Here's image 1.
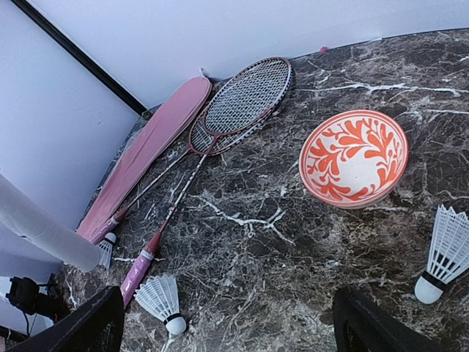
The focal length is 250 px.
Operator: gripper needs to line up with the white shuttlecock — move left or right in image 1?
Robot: Left.
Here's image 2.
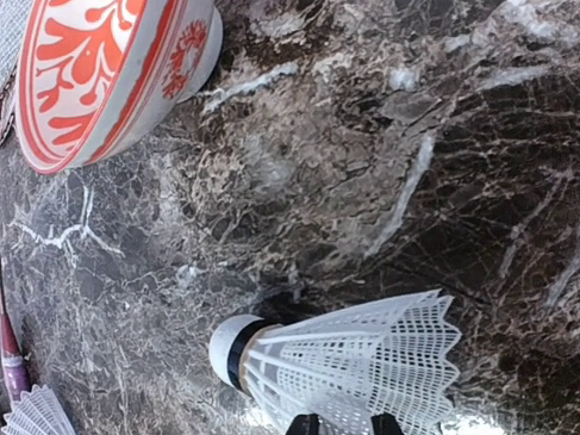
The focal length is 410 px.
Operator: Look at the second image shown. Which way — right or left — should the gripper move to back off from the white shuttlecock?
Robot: Right.
